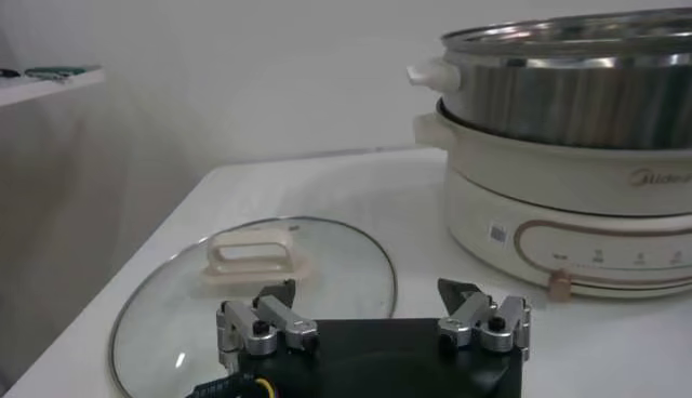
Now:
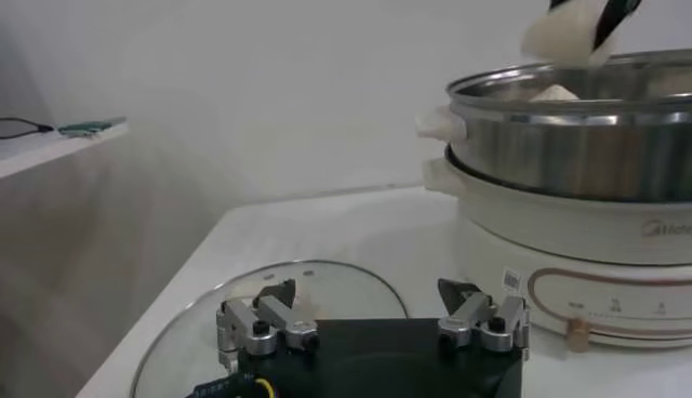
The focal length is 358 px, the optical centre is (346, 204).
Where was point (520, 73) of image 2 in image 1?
[516, 29]
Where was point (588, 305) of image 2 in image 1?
[572, 256]
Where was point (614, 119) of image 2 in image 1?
[612, 61]
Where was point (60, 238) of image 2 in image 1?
[34, 195]
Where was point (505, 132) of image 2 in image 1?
[500, 78]
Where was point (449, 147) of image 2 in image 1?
[441, 102]
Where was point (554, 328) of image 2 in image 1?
[537, 280]
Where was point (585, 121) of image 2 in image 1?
[582, 64]
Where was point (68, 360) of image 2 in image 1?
[48, 320]
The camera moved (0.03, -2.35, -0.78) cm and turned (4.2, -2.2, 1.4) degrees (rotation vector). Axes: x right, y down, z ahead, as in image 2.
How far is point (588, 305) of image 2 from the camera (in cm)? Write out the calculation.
In image 1: (572, 256)
Lens distortion: small
With the camera's turn undone = (572, 256) rotated by (-4.2, 2.2, -1.4) degrees = (596, 279)
Disparity in y = 279 - 305 = -26 px
Pixels from centre = 279 - 204 = 75 px
Depth = (focal length * move down - pixels from centre * move ahead) / disparity = (358 * (-2.35) - 75 * (-0.78)) / (-26) = (-841.3 - (-58.5)) / (-26) = -782.8 / (-26) = 30.1 cm
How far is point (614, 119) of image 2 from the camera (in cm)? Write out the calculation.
In image 1: (612, 61)
Lens distortion: small
With the camera's turn undone = (612, 61) rotated by (-4.2, 2.2, -1.4) degrees = (623, 80)
Disparity in y = 80 - 119 = -39 px
Pixels from centre = 80 - 204 = -124 px
Depth = (focal length * move down - pixels from centre * move ahead) / disparity = (358 * (-2.35) - (-124) * (-0.78)) / (-39) = (-841.3 - 96.72) / (-39) = -938.02 / (-39) = 24.1 cm
